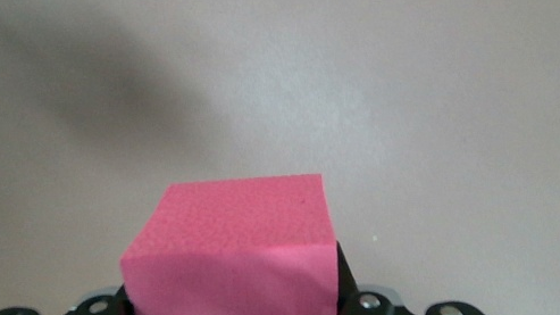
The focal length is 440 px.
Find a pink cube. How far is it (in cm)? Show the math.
Pixel: (231, 266)
Edges: (122, 271), (336, 271)
Size in the image = 336 - 122 = 214 px
Actual size ≈ 5.6 cm
Distance = focal length × actual size / size in the image = 440 × 5.6 / 214 = 11.5 cm
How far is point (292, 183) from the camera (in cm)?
15.9
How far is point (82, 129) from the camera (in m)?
0.349
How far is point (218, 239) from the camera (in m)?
0.117
